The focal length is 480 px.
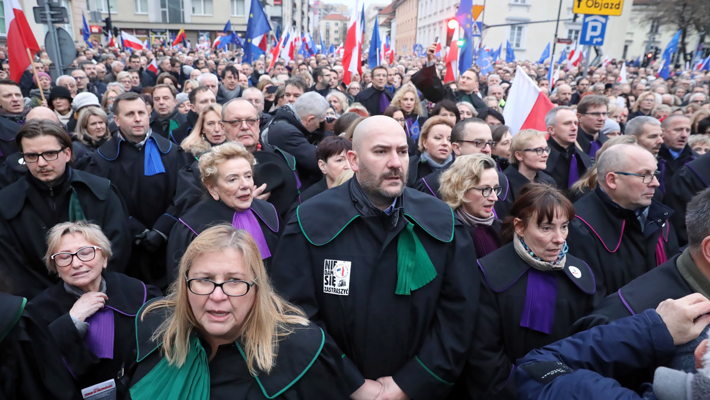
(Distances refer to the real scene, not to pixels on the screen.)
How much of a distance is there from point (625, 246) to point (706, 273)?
1.36m

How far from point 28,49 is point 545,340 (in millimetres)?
7715

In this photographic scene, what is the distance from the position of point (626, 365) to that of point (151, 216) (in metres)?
4.22

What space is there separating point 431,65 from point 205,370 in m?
6.64

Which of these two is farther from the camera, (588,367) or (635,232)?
(635,232)

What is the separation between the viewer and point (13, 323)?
7.10 ft

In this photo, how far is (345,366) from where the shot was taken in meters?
2.34

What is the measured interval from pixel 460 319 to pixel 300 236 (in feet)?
3.05

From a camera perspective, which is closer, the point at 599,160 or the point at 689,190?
the point at 599,160

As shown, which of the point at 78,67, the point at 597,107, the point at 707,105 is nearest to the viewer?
the point at 597,107

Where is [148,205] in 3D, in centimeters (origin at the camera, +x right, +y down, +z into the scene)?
(-202, 6, 471)

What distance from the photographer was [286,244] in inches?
97.3

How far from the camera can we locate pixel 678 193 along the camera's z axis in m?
4.60

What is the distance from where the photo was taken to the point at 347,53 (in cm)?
997

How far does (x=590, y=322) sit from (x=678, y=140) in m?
4.61

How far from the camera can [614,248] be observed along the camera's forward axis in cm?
321

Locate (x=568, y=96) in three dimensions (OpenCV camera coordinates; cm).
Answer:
(435, -211, 983)

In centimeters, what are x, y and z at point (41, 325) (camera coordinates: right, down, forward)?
(-153, 61, 235)

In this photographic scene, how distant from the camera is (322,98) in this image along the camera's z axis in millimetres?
5453

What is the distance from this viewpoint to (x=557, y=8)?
151 ft

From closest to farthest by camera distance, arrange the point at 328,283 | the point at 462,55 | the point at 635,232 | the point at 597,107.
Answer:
the point at 328,283 → the point at 635,232 → the point at 597,107 → the point at 462,55

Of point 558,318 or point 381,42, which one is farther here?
point 381,42

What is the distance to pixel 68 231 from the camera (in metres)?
3.02
